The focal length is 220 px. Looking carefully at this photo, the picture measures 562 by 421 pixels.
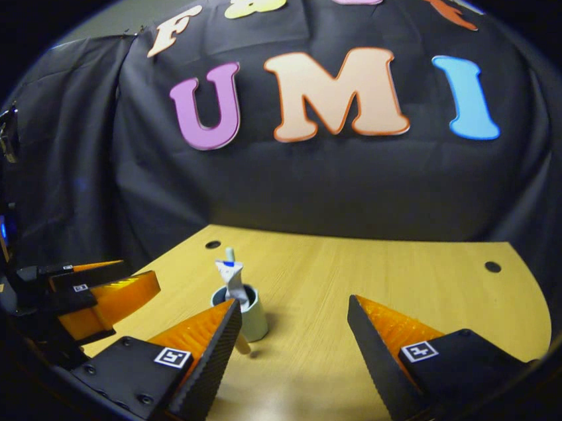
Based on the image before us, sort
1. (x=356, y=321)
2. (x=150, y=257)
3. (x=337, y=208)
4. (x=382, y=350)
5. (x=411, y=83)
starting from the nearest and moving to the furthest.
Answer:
(x=382, y=350) → (x=356, y=321) → (x=411, y=83) → (x=337, y=208) → (x=150, y=257)

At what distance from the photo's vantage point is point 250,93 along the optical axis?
53.2 centimetres

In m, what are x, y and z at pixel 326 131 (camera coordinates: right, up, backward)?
(0.117, 0.237, -0.514)

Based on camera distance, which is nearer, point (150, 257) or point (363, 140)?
point (363, 140)

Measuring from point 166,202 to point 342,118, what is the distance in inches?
29.58

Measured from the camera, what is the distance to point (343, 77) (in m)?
0.426

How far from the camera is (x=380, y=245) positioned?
0.568m

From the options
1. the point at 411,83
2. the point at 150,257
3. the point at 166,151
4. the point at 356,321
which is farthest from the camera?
the point at 150,257

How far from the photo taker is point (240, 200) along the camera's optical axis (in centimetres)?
71.6

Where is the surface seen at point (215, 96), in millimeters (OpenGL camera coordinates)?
(-221, 425, -586)

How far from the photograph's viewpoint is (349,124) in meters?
0.483

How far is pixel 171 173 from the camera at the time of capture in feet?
2.423

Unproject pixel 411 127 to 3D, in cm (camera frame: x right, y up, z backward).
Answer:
(32.5, 24.2, -42.4)

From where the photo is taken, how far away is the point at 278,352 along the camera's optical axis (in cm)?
28.3

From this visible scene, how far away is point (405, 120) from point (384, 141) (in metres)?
0.087

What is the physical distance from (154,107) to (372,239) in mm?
942

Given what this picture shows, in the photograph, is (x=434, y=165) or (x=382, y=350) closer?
(x=382, y=350)

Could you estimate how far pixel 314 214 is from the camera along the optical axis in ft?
2.098

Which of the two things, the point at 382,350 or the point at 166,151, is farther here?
the point at 166,151

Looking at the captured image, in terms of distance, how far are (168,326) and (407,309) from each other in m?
0.497

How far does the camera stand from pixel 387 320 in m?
0.098

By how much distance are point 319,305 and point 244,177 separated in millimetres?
480

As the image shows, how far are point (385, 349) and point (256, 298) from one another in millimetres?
269
